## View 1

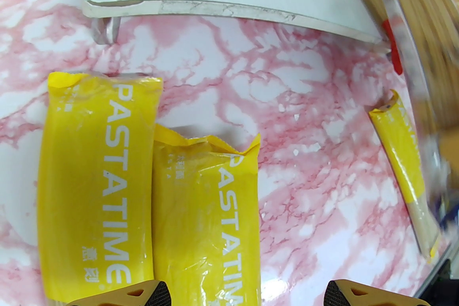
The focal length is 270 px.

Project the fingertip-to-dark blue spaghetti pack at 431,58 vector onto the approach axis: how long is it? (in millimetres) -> 102 mm.
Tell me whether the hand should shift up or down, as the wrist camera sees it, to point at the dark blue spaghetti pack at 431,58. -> Up.
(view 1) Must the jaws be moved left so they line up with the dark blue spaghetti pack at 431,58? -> No.
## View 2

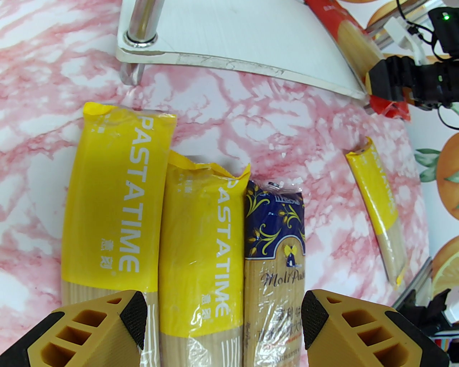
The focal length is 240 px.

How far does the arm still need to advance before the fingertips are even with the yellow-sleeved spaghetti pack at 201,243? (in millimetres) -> 87 mm.
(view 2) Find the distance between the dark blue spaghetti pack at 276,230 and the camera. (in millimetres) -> 219 mm.
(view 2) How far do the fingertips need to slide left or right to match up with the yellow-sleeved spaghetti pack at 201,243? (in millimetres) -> Left 8 mm.
